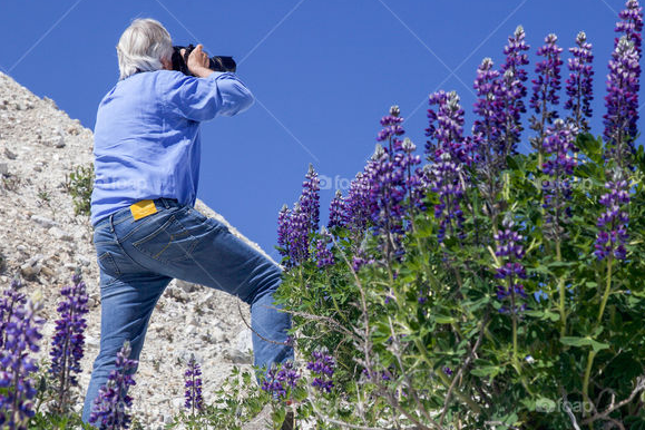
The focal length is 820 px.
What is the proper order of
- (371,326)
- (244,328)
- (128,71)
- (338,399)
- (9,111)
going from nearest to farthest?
(371,326), (338,399), (128,71), (244,328), (9,111)

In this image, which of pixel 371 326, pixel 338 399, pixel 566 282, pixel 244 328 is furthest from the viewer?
pixel 244 328

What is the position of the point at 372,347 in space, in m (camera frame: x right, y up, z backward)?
(0.29, -0.75, -4.70)

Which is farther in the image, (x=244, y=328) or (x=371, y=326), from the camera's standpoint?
(x=244, y=328)

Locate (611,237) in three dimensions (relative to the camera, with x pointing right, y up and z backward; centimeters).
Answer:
(129, -10, -368)

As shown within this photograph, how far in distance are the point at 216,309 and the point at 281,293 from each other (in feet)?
18.9

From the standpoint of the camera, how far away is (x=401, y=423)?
5296 mm

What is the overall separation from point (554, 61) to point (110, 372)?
3.33 metres

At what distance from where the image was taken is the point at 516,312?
12.4 ft

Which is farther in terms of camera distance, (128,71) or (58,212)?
(58,212)

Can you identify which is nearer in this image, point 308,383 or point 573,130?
point 573,130

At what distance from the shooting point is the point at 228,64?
23.6 ft

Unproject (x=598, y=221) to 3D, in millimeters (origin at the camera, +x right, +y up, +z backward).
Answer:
(1250, -28, -3723)

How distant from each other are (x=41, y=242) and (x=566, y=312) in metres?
9.50

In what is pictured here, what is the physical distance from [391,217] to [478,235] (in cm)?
56

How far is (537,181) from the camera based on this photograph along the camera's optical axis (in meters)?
4.21

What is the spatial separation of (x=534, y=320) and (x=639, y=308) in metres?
0.59

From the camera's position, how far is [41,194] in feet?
43.5

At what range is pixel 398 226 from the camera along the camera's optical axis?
15.1 ft

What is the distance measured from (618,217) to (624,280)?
374mm

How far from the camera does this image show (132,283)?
6504 millimetres

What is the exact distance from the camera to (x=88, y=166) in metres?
14.6

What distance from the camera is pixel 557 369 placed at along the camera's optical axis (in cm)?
396
